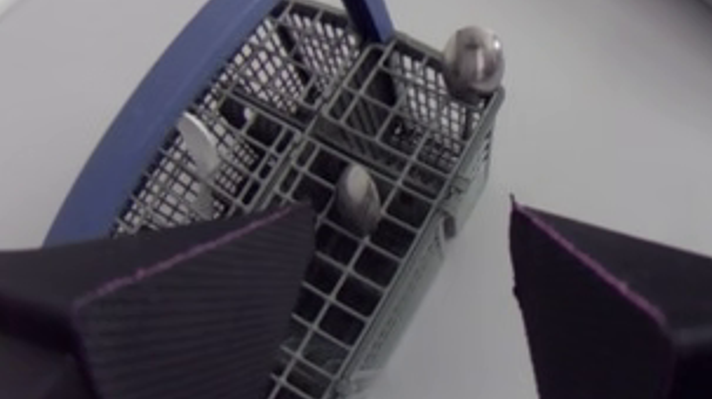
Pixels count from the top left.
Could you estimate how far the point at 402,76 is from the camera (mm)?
Approx. 243mm.
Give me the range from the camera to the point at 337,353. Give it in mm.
Approx. 220mm.
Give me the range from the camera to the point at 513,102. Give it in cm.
Approx. 35.9cm.
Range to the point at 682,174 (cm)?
Approx. 31.9cm.
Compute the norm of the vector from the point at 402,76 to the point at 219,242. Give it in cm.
Approx. 17.9cm.
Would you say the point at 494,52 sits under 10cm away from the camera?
Nope.
